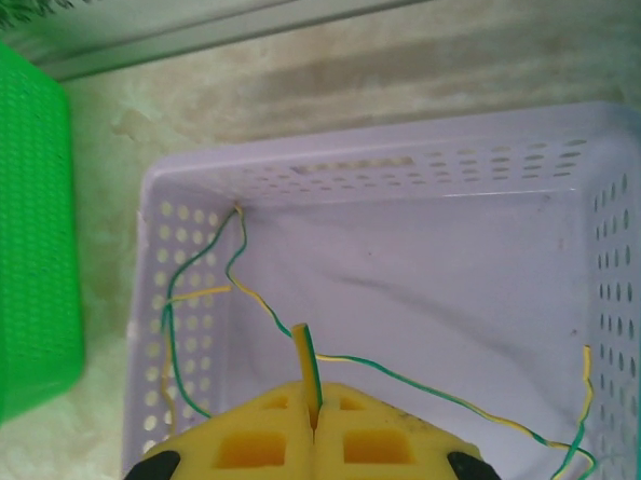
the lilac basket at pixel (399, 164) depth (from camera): 224 mm
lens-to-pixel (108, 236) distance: 379 mm
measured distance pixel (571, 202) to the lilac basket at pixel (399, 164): 101 mm
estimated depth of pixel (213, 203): 304 mm
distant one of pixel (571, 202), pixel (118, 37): pixel (118, 37)
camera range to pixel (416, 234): 270 mm
